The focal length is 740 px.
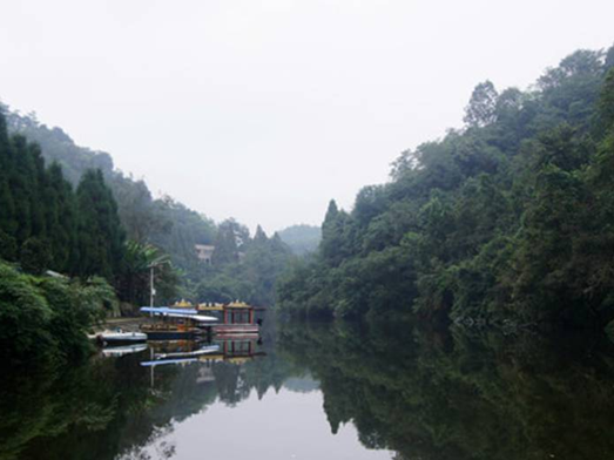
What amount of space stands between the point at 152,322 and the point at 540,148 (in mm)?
24356

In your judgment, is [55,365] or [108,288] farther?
[108,288]

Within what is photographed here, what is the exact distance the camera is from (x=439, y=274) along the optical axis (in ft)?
184

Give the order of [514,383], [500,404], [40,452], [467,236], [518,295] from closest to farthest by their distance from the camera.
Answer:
[40,452]
[500,404]
[514,383]
[518,295]
[467,236]

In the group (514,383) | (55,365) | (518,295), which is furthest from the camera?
(518,295)

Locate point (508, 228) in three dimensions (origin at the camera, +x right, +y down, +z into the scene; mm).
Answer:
(14248, -124, 52386)

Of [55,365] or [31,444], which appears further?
[55,365]

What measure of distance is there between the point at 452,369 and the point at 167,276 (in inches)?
1509

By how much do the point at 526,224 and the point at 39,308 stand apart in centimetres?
2628

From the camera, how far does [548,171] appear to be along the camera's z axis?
119 feet

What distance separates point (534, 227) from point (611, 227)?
384cm

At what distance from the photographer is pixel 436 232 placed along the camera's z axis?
61071mm

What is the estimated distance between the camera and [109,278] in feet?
146

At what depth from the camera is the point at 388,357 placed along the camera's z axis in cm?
2652

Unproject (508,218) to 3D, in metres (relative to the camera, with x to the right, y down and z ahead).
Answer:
(14.40, -0.80, 52.95)

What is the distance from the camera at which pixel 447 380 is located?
723 inches

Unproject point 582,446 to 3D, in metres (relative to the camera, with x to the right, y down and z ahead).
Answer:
(3.60, 2.83, 9.69)

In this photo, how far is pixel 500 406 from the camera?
13.8m

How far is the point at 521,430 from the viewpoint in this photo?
11.2 m

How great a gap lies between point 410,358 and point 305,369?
4.32 metres

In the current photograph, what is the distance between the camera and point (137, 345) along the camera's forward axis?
3328 centimetres

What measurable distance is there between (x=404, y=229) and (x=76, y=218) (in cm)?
3794
